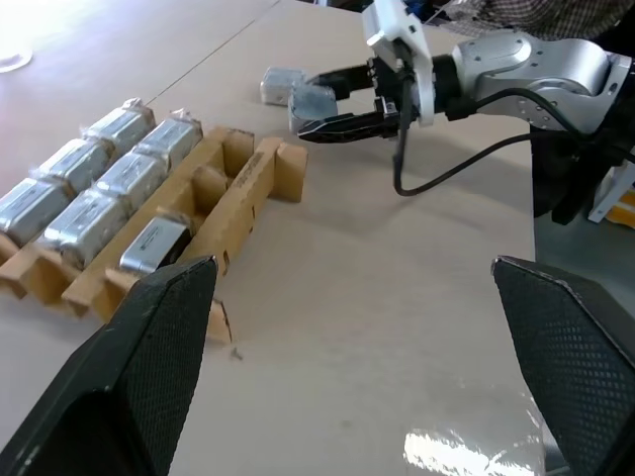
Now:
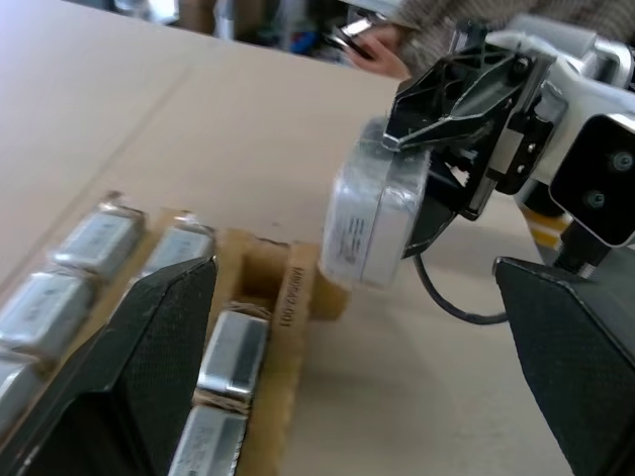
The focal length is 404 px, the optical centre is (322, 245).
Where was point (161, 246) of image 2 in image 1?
[157, 128]
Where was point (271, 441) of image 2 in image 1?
[199, 249]
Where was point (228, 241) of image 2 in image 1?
[211, 133]
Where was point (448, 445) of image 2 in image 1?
[356, 293]
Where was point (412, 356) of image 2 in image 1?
[350, 233]
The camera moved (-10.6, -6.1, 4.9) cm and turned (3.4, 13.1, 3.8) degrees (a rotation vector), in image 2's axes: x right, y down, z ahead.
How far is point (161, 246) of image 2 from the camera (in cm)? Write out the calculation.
Match in image 1: (157, 128)
Lens distortion: small
With the camera's turn undone = (157, 128) rotated by (-3.4, -13.1, -3.8) degrees = (32, 155)
Disparity in x = 32 − 161 = -129 px
Pixels from centre = 32 − 322 = -290 px
Depth = (focal length × move right − pixels from centre × move ahead) / disparity = (404 × (-10.6) − (-290) × 4.9) / (-129) = (-4282.4 − (-1421)) / (-129) = -2861.4 / (-129) = 22.2 cm
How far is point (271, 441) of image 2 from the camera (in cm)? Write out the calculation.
Match in image 1: (199, 249)
Lens distortion: small
With the camera's turn undone = (199, 249) rotated by (-3.4, -13.1, -3.8) degrees = (89, 287)
Disparity in x = 89 − 271 = -182 px
Pixels from centre = 89 − 322 = -233 px
Depth = (focal length × move right − pixels from centre × move ahead) / disparity = (404 × (-10.6) − (-233) × 4.9) / (-182) = (-4282.4 − (-1141.7)) / (-182) = -3140.7 / (-182) = 17.3 cm
